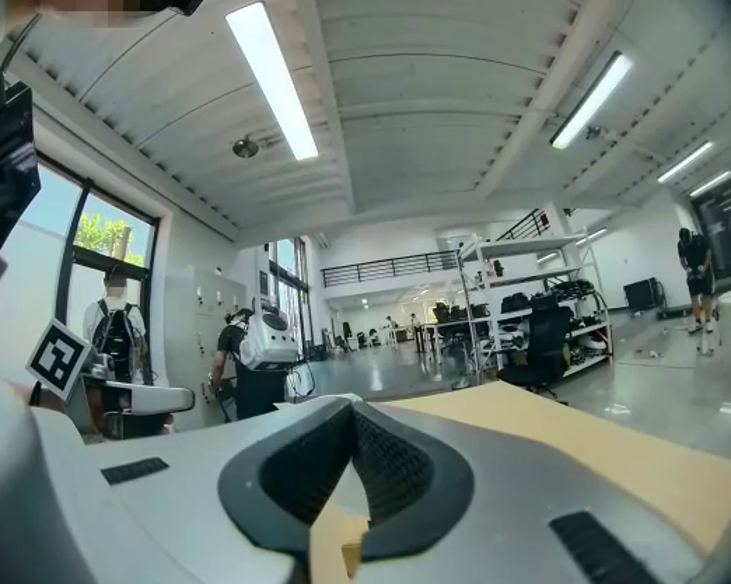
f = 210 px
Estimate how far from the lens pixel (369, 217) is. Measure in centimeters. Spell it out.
Two hundred eighty-four centimetres.
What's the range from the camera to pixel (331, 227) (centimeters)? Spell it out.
Two hundred ninety-three centimetres.
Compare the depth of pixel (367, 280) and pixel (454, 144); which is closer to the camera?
Pixel (454, 144).
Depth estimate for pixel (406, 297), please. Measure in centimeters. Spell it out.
Five hundred one centimetres.
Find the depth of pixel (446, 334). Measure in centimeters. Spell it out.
Four hundred thirty-four centimetres.
